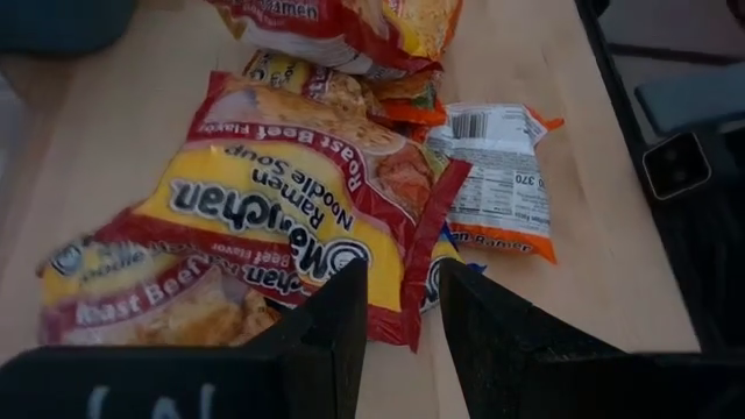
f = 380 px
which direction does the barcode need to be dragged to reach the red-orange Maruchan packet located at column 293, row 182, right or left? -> Left
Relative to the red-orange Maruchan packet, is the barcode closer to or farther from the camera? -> Farther
